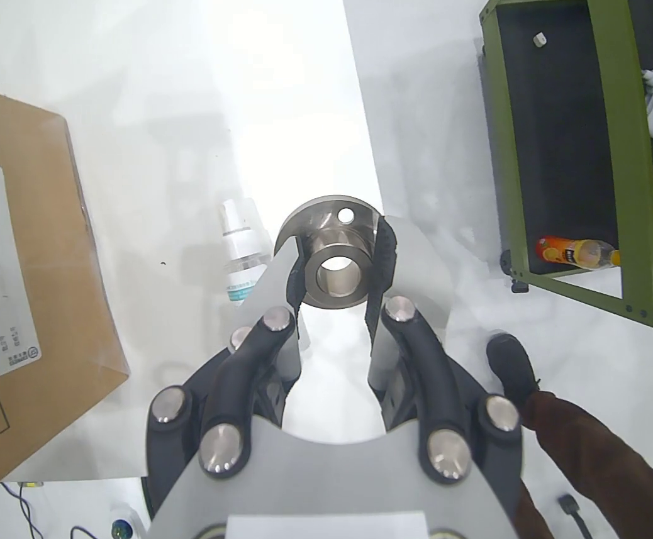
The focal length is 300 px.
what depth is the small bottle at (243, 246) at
It's 23.0cm away.
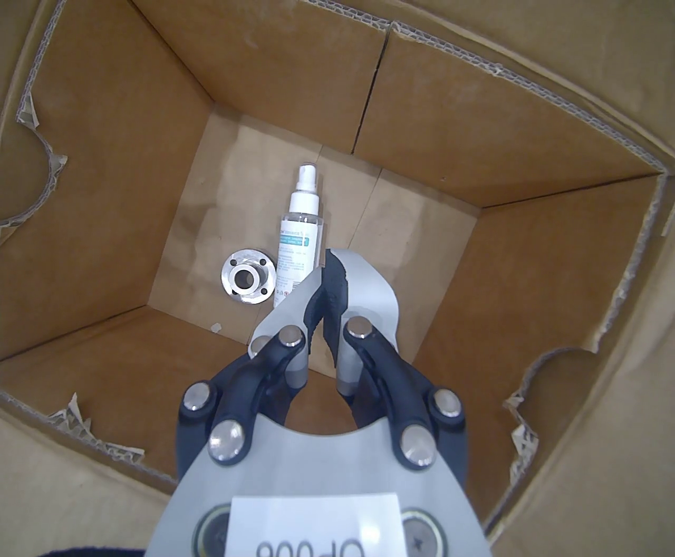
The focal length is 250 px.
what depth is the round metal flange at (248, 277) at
It's 25.3cm away.
